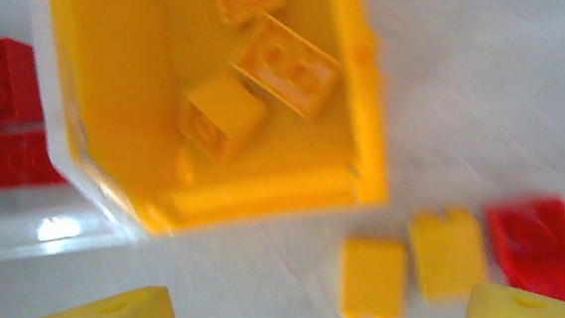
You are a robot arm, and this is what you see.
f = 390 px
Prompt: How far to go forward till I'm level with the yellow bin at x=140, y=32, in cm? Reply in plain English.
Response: 13.5 cm.

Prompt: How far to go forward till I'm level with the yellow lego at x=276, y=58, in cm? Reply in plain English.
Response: 13.1 cm.

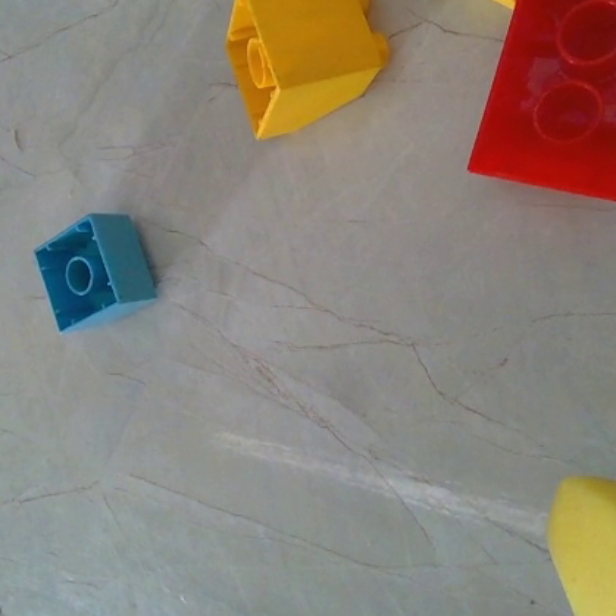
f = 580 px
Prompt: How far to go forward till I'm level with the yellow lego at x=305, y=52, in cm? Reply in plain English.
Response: 8.7 cm.

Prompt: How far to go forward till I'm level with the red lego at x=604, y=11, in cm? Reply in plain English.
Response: 6.0 cm.

